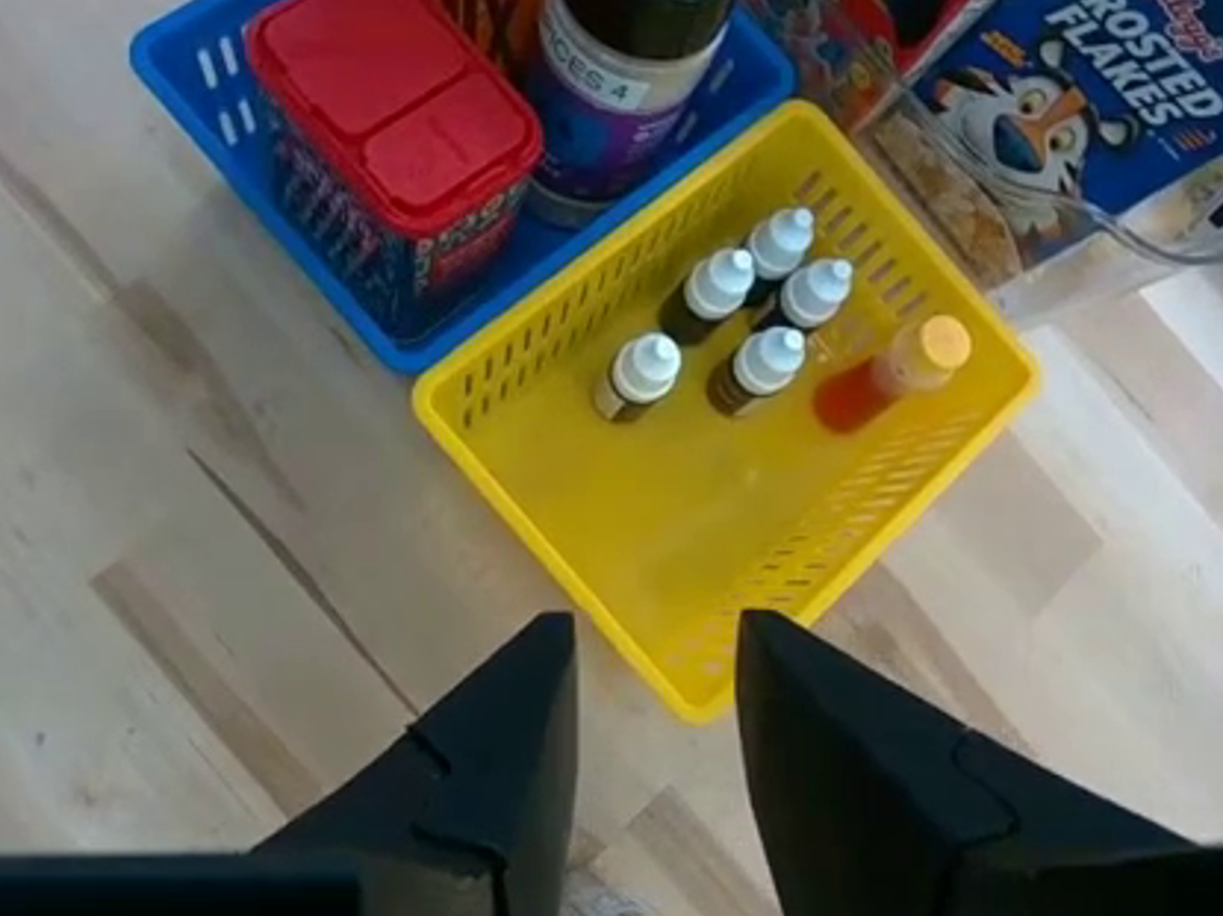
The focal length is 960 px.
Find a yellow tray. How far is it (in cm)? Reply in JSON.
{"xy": [694, 516], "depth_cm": 30.9}
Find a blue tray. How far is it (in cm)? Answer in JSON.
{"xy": [190, 48], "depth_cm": 25.0}
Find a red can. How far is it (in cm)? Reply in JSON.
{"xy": [405, 131], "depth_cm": 22.3}
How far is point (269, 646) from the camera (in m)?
0.274
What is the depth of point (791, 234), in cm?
28.5
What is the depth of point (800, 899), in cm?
8.7
